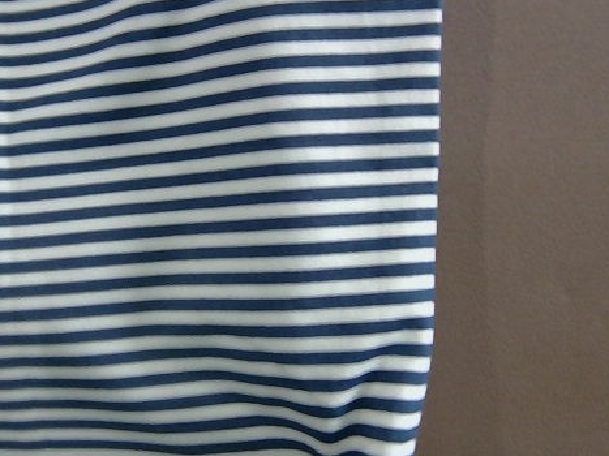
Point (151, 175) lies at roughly 15.5 centimeters from the camera.
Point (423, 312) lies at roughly 14.5 centimeters from the camera.
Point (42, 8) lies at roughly 15.8 centimeters from the camera.
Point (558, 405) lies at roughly 15.3 centimeters from the camera.
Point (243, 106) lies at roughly 14.7 centimeters from the camera.
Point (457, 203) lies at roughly 15.3 centimeters from the camera.
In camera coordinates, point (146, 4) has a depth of 15.2 centimeters.
